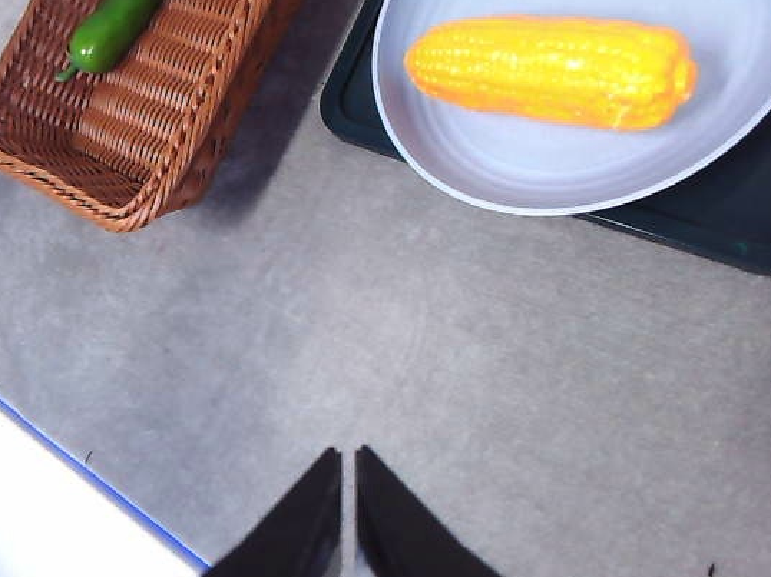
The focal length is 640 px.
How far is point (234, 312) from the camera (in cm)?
39.1
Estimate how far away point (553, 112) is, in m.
0.295
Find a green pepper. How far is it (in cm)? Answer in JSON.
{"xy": [118, 17], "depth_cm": 44.3}
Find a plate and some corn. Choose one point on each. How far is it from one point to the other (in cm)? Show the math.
Plate: at (508, 168), depth ≈ 32.7 cm
Corn: at (549, 72), depth ≈ 28.4 cm
Difference in the image plane ≈ 3.3 cm
Depth difference = 32.7 - 28.4 = 4.3 cm
Distance = √(difference in the image plane² + depth difference²) = √(3.3² + 4.3²) = 5.4 cm
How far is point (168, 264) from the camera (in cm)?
42.2
